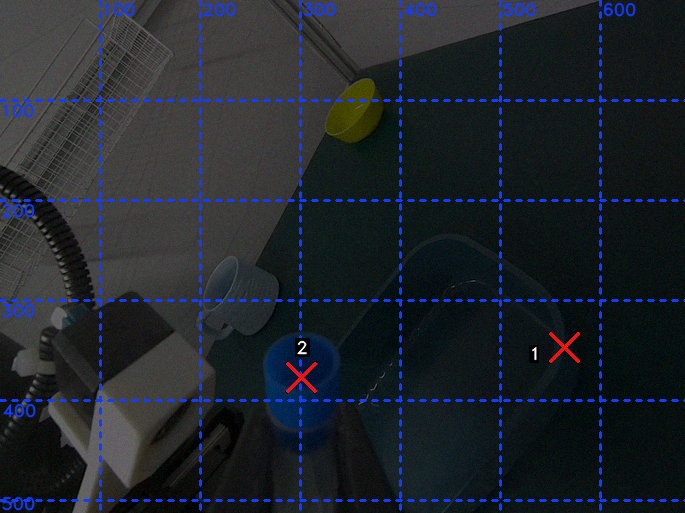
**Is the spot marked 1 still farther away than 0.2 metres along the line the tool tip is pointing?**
no

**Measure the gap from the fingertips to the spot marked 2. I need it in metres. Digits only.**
0.023

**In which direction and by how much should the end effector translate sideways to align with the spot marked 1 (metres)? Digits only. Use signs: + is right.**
0.175

